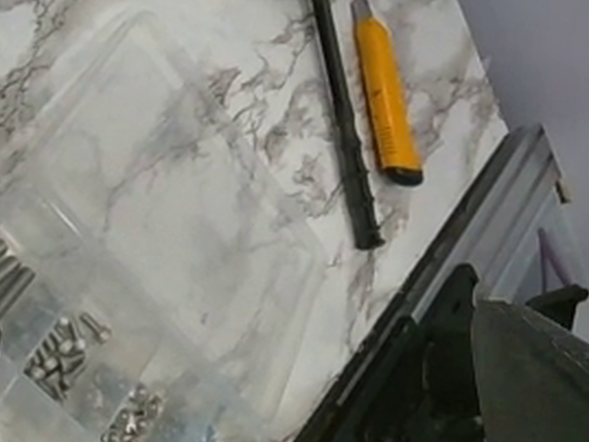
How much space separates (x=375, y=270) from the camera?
622mm

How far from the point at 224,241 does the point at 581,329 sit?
0.225m

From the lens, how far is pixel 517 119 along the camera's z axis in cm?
84.2

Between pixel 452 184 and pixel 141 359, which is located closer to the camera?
pixel 141 359

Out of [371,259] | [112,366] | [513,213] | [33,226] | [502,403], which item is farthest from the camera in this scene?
[513,213]

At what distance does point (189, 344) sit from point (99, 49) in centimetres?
16.7

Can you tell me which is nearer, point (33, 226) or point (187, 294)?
point (33, 226)

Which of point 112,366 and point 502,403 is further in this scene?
point 112,366

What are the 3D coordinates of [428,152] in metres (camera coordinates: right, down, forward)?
(0.107, -0.055, 0.692)

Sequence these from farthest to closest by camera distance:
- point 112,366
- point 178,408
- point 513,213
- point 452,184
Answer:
point 513,213, point 452,184, point 178,408, point 112,366

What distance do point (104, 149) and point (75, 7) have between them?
2.93 inches

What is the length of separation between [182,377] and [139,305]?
4.8 cm

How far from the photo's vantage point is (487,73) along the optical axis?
2.710 ft

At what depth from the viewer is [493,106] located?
790 millimetres

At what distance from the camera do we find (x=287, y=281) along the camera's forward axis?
54.5 cm

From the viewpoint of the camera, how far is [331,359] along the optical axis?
574mm

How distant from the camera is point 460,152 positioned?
733 mm

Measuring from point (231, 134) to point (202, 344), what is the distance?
127 millimetres

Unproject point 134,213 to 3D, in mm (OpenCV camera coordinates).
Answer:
(-86, -4, 457)

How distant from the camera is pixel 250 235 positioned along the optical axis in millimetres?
524

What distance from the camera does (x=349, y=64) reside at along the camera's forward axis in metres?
0.621

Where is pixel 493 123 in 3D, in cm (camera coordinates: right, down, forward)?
(18.1, -8.9, 78.6)

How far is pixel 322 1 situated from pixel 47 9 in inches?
8.49
